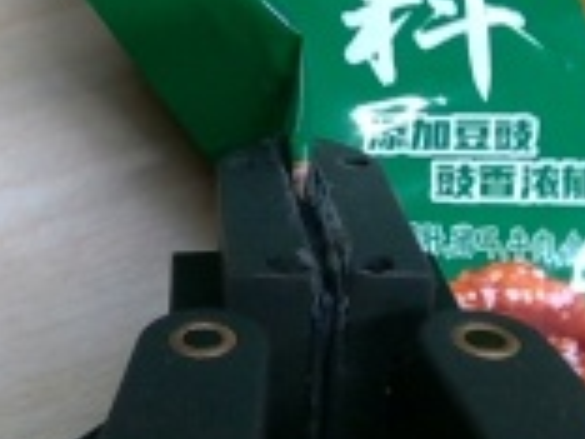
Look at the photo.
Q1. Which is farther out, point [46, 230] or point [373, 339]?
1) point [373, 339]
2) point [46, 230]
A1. 2

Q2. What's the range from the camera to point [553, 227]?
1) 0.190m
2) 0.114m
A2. 2

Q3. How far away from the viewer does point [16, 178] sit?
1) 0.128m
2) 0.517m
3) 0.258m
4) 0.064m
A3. 1

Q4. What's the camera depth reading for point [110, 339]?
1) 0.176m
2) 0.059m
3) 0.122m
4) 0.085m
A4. 3

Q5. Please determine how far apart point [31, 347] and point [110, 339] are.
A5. 0.012m

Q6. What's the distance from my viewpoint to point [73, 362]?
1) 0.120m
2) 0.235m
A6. 1

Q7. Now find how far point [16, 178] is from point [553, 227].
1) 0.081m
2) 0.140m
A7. 1

